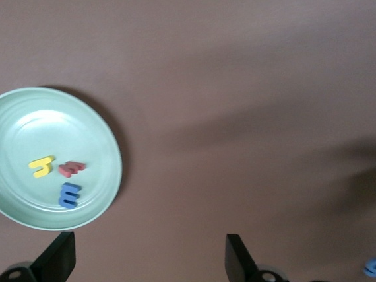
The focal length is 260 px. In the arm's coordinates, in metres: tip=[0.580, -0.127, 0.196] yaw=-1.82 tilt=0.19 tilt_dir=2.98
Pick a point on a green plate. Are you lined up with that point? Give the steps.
Green plate: pixel (0, 121)
Where the gripper would land: (156, 155)
Error right in the image ≈ -0.201 m
Error up in the image ≈ 0.055 m
Image right, in the arm's axes = (cos(yaw), sin(yaw)) = (cos(-1.82), sin(-1.82)) = (-0.247, -0.969)
Image up, in the arm's axes = (-sin(yaw), cos(yaw)) = (0.969, -0.247)
Move = error right × image right + error up × image up = -0.201 × (-0.247, -0.969) + 0.055 × (0.969, -0.247) = (0.103, 0.181) m
Goal = tip + move = (0.580, -0.127) + (0.103, 0.181) = (0.683, 0.054) m
Length of the move = √(0.103² + 0.181²) = 0.208 m
Lined up (within 0.02 m)? 0.208 ≥ 0.02, so no
